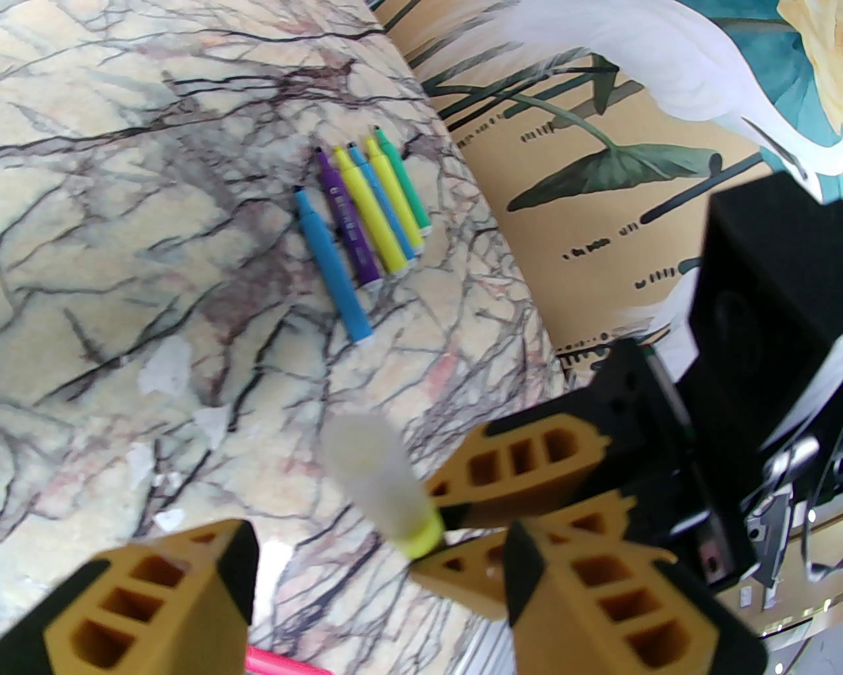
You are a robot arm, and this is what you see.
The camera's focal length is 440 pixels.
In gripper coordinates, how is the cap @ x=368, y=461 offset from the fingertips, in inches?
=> 0.1 right, then 1.1 up, then 0.2 back
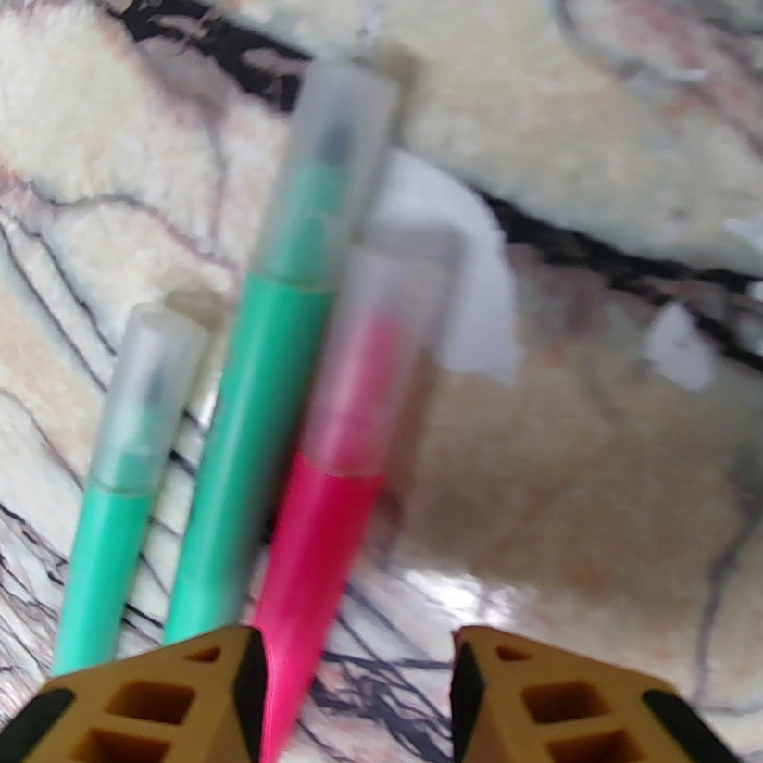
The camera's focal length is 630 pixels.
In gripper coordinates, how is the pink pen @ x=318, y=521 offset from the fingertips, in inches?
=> 0.4 left, then 0.2 up, then 0.6 forward
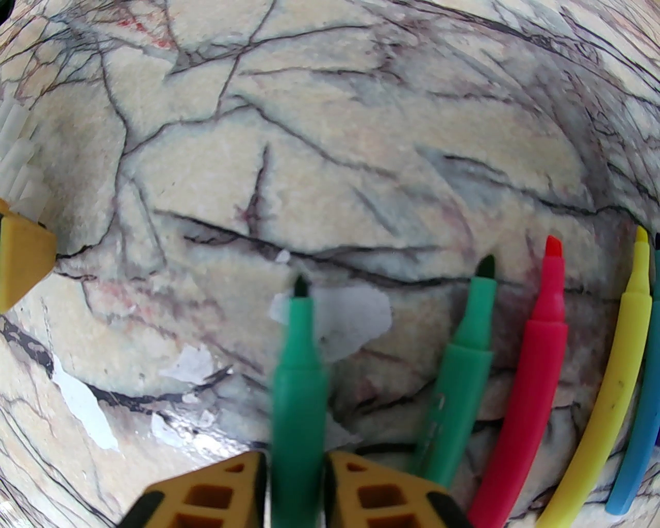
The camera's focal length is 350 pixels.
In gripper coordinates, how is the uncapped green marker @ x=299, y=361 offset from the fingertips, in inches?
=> 0.1 left, then 0.9 up, then 0.4 forward
